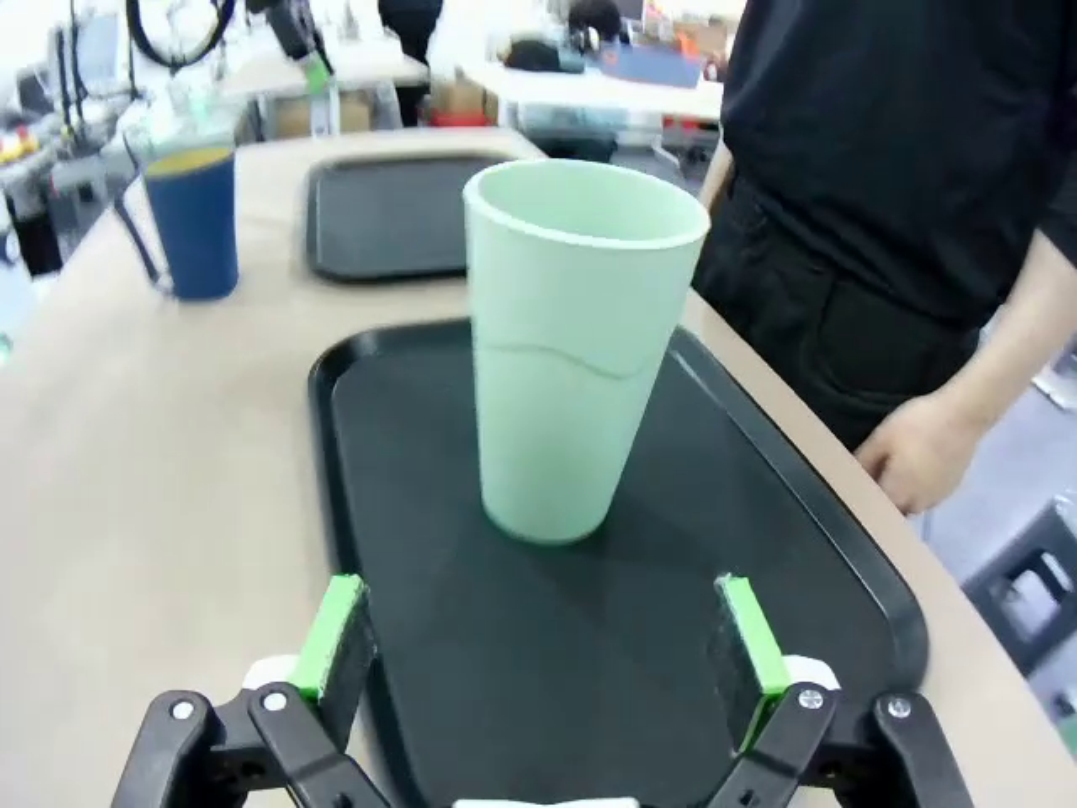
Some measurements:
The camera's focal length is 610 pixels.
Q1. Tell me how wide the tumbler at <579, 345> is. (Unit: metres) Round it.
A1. around 0.08 metres

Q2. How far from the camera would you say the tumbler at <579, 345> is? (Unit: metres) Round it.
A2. around 0.21 metres

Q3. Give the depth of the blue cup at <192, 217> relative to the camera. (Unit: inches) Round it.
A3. around 15 inches

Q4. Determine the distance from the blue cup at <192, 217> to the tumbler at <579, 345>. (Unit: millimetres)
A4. around 344 millimetres

